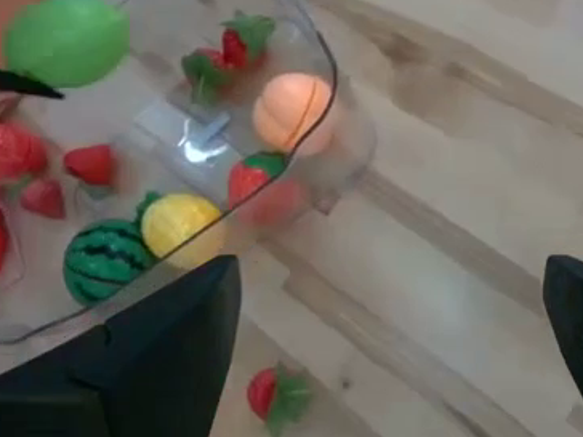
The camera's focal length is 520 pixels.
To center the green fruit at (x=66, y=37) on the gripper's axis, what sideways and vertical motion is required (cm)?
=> Move the gripper 15 cm left and 4 cm up.
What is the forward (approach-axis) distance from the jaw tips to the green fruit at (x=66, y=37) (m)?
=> Close to 0.17 m.
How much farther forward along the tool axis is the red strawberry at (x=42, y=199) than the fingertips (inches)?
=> About 11 in, forward only.
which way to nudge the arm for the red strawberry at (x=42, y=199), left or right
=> Left, as far as I can tell.
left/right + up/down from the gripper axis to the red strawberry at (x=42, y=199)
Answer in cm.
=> Shift 26 cm left and 9 cm down.
